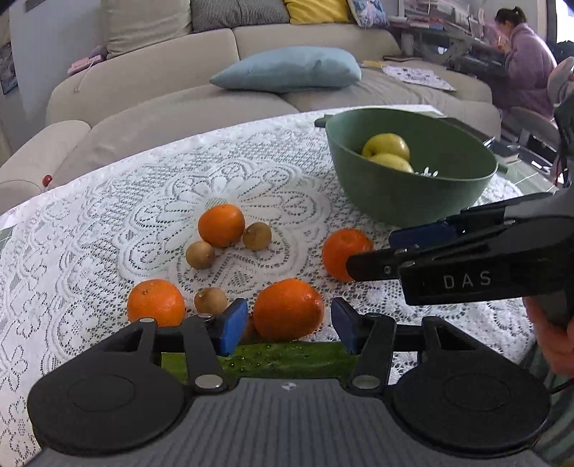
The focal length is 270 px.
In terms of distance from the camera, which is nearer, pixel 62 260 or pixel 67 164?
pixel 62 260

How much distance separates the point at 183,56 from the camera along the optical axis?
3.029 feet

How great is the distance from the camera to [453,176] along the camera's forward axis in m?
0.30

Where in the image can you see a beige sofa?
[179,89]

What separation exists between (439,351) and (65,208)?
526 mm

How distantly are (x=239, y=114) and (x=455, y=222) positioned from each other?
1.847 ft

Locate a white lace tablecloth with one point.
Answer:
(107, 229)

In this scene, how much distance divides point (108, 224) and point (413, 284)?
0.36 metres

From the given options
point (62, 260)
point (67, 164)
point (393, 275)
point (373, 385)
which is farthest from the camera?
point (67, 164)

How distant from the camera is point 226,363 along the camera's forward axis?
137 millimetres

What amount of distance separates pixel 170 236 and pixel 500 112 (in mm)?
1932

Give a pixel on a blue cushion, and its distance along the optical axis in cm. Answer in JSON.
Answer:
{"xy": [287, 68], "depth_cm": 66.0}

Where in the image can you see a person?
(523, 61)

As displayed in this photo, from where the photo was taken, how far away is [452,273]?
89mm

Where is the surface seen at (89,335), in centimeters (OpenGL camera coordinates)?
(-18.2, -8.8, -18.4)

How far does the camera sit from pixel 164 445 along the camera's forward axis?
0.122 ft

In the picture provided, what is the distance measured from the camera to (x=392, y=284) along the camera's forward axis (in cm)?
21.5

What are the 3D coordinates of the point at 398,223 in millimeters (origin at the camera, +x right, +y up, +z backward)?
(107, 16, -245)

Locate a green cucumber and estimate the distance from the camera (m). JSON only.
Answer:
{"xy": [287, 359], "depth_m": 0.138}

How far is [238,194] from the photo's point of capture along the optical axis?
322 millimetres

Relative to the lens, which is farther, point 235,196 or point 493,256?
point 235,196

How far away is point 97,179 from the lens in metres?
0.41
